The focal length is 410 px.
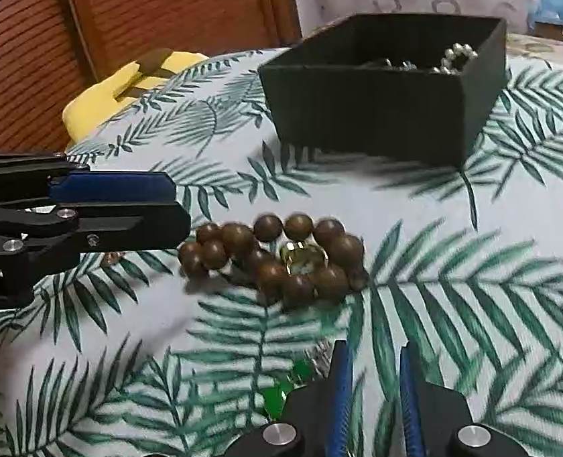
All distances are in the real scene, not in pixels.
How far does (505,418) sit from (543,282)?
0.06 m

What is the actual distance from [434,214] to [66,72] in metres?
0.98

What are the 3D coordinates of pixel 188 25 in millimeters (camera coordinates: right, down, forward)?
(-298, -584, 1084)

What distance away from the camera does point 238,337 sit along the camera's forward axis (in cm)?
16.8

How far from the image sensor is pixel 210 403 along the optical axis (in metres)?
0.15

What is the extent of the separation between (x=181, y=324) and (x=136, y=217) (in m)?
0.06

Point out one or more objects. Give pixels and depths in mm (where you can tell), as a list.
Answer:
- brown wooden bead bracelet (271, 258)
- black box (385, 90): 201 mm

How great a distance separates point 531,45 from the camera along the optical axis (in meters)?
1.04

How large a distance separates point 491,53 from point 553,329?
6.74 inches

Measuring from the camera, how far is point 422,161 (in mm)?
218

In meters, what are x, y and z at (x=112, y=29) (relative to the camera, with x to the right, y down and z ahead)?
(-0.448, -0.489, 0.891)

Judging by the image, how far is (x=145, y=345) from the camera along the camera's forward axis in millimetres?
179

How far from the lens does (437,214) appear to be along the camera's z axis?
186 mm

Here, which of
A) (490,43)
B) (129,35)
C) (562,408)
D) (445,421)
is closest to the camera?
(445,421)

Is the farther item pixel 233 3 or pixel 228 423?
pixel 233 3

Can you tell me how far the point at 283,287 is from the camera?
0.555 ft

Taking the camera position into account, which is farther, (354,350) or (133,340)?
(133,340)

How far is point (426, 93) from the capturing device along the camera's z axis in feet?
0.62
